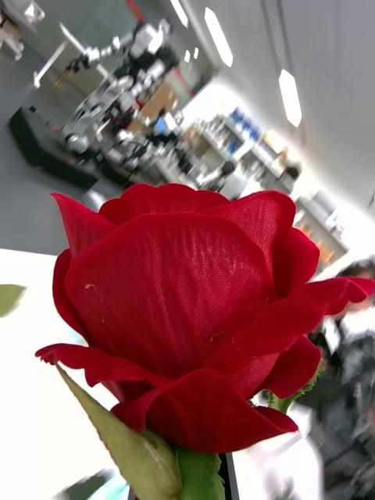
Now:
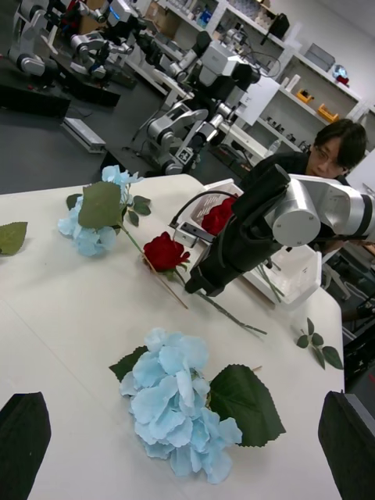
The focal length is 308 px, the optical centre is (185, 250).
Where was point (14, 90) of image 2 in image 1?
[53, 157]
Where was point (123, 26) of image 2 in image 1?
[164, 137]
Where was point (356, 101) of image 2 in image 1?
[345, 251]
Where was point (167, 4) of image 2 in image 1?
[203, 132]
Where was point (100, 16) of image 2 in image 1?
[148, 124]
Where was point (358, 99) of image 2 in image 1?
[347, 250]
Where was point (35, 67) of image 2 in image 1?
[79, 145]
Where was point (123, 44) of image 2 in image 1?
[159, 148]
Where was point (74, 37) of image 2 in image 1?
[120, 133]
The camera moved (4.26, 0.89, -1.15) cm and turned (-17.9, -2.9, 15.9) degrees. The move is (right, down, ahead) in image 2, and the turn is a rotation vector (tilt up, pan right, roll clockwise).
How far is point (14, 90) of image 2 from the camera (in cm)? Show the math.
In image 1: (53, 157)
Lens distortion: small
Corrected for the turn = (53, 157) rotated by (17.9, 2.9, -15.9) degrees = (18, 88)
Parallax in x = 18 - 14 = 4 px, too small to triangulate
Depth by eye ≈ 230.1 cm
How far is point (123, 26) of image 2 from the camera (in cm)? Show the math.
In image 1: (164, 137)
Lens distortion: too large to triangulate
Depth by eye ≈ 325.4 cm
